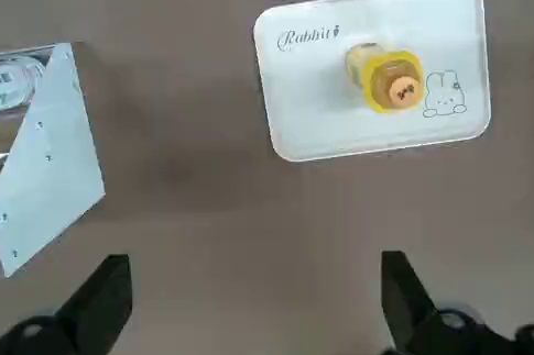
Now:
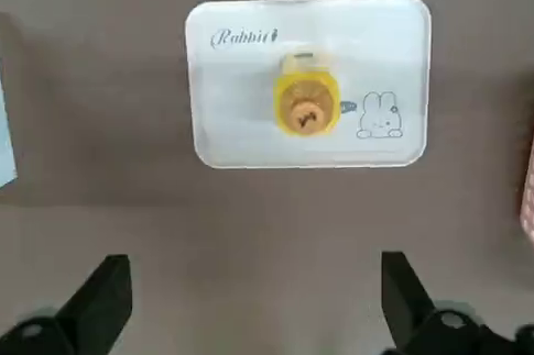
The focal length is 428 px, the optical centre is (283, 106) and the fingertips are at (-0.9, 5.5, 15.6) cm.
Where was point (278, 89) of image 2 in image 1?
[367, 70]
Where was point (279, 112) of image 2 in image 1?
[370, 92]
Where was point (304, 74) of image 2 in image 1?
[387, 55]
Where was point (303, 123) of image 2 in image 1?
[402, 96]
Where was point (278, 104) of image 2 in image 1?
[369, 85]
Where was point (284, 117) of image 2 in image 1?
[376, 96]
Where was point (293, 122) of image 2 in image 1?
[391, 97]
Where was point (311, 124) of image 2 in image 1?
[409, 96]
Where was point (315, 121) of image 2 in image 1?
[412, 93]
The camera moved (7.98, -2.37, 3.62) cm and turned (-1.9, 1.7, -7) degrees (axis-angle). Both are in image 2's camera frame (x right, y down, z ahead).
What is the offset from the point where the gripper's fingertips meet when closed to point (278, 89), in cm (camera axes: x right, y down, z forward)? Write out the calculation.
Match in image 1: (367, 70)
Lens distortion: small
Without the rotation = (367, 70) rotated by (1.9, -1.7, 7) degrees = (359, 66)
Parallax in x = 359 − 278 = 81 px
Pixels from centre = 359 − 283 = 76 px
Depth = (focal length × move right − pixels from centre × move ahead) / parallax = (428 × 7.98 − 76 × 3.62) / 81 = (3415.44 − 275.12) / 81 = 3140.32 / 81 = 38.8 cm
Right of the camera = (x − centre x) × depth / focal length = (278 − 283) × 38.8 / 428 = -0.5 cm
Down from the camera = (y − centre y) × depth / focal length = (89 − 106) × 38.8 / 428 = -1.5 cm
From the fingertips = (right, down, depth) − fingertips = (-0.5, -1.5, 38.8) − (-0.9, 5.5, 15.6) = (0.4, -7.0, 23.2) cm
If I closed now, would that point be between the fingertips? no
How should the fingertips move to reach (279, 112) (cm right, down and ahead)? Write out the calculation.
Match in image 1: (370, 92)
Lens distortion: small
Without the rotation = (370, 92) rotated by (1.9, -1.7, 7) degrees = (359, 88)
Parallax in x = 359 − 279 = 80 px
Pixels from centre = 359 − 283 = 76 px
Depth = (focal length × move right − pixels from centre × move ahead) / parallax = (428 × 7.98 − 76 × 3.62) / 80 = (3415.44 − 275.12) / 80 = 3140.32 / 80 = 39.3 cm
Right of the camera = (x − centre x) × depth / focal length = (279 − 283) × 39.3 / 428 = -0.4 cm
Down from the camera = (y − centre y) × depth / focal length = (112 − 106) × 39.3 / 428 = 0.6 cm
From the fingertips = (right, down, depth) − fingertips = (-0.4, 0.6, 39.3) − (-0.9, 5.5, 15.6) = (0.5, -4.9, 23.7) cm
If I closed now, would that point be between the fingertips? no
